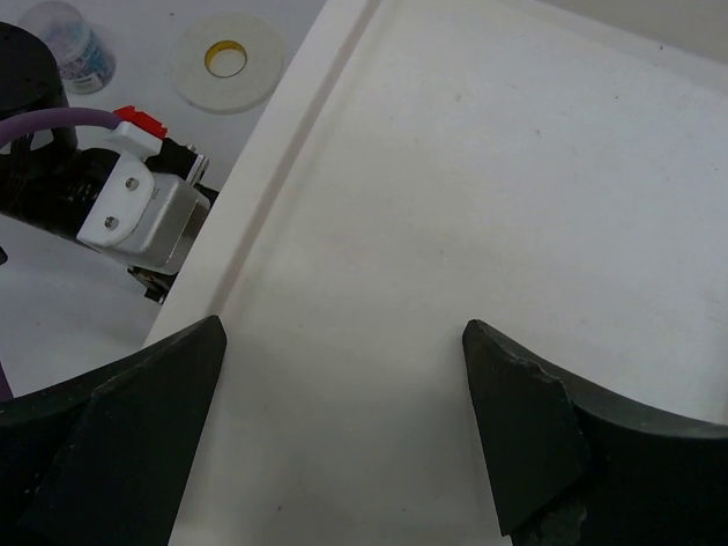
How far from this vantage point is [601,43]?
0.612 ft

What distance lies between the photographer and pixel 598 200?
0.17 metres

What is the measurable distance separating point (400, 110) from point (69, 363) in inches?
14.34

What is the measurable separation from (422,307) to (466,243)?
29 mm

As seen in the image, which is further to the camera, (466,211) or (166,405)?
(466,211)

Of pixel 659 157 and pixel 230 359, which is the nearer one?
pixel 230 359

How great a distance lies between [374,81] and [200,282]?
0.10m

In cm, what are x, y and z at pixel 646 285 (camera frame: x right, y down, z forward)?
(10.1, 0.4, 16.1)

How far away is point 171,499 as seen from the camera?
111mm

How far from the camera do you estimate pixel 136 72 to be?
0.44 m

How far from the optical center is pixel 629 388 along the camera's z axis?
0.15 m

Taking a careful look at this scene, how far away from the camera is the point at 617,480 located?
62mm

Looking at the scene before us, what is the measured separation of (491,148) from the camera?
0.576 ft

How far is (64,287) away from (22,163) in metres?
0.20

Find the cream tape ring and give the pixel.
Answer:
(231, 63)

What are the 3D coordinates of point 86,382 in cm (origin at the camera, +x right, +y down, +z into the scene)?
(-5.6, 2.2, 9.0)

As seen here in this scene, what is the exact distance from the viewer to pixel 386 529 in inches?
5.57

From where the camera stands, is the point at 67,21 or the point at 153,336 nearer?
the point at 153,336
